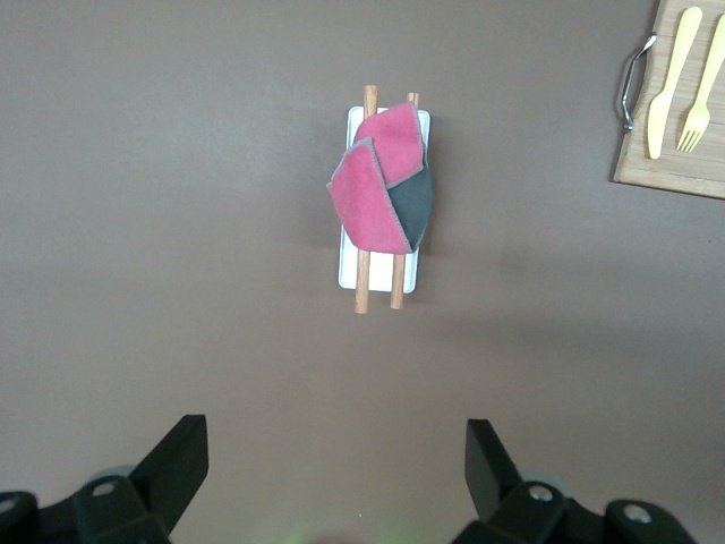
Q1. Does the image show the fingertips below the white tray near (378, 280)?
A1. yes

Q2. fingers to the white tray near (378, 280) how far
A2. 42.8 cm

